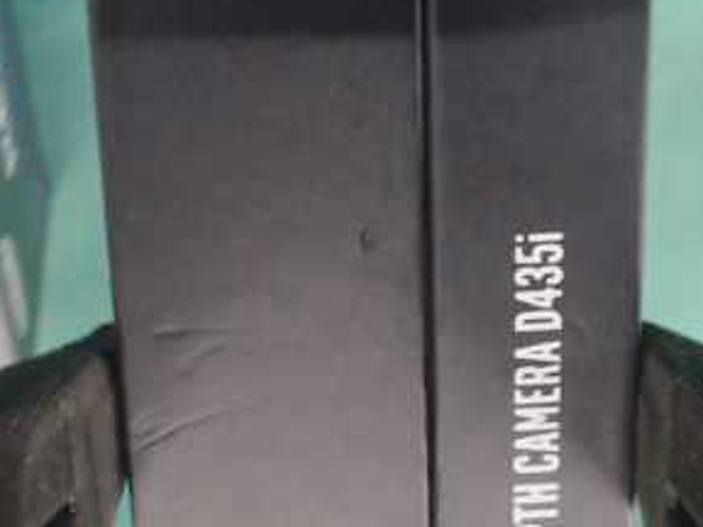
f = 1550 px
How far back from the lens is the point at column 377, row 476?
15.2 centimetres

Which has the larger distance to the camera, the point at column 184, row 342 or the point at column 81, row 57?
the point at column 81, row 57

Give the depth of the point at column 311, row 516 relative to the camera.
15.3 centimetres

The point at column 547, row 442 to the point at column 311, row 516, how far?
2.4 centimetres

